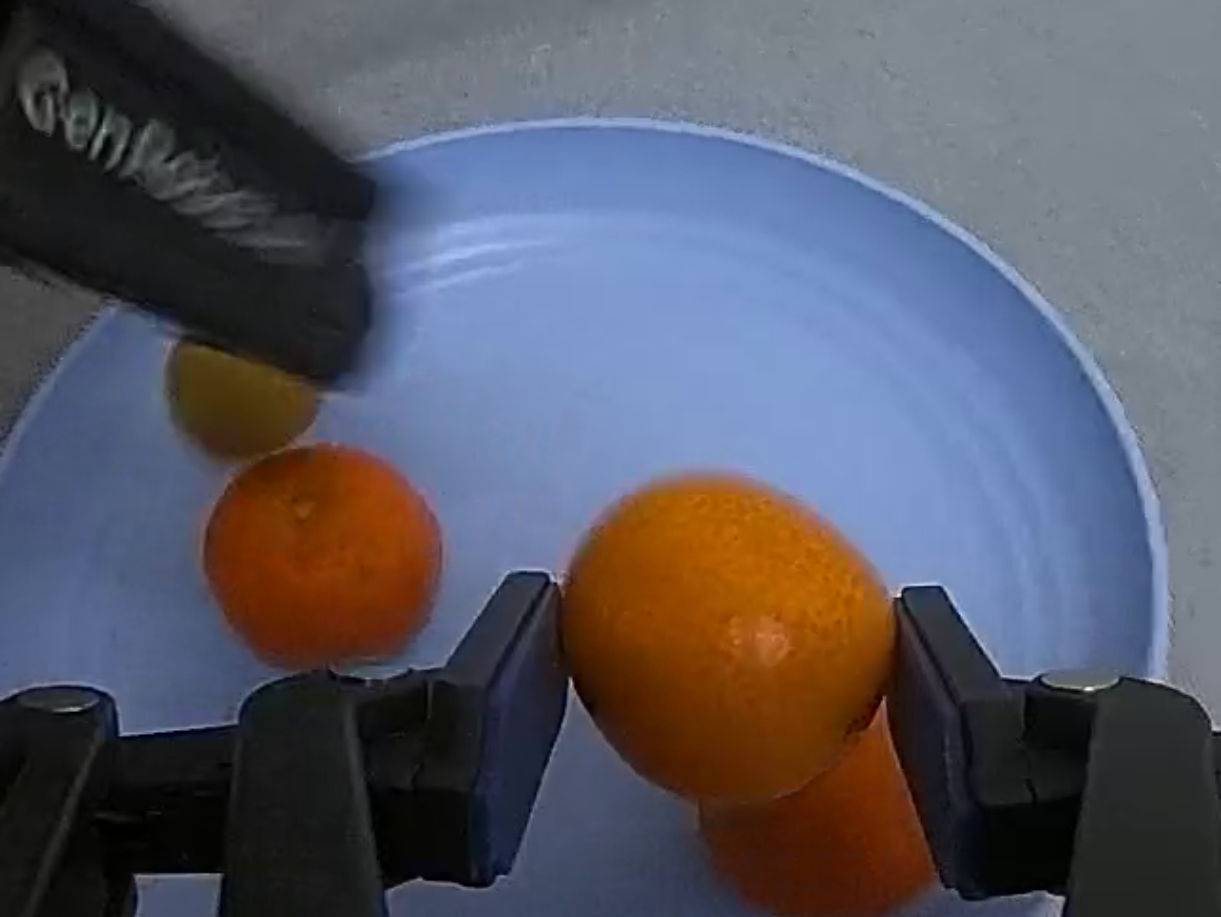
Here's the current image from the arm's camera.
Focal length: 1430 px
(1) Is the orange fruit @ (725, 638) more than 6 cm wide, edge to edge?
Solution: No
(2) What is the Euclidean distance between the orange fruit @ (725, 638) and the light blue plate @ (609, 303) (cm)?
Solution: 15.8
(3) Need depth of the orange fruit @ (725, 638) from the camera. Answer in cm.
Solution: 12.1
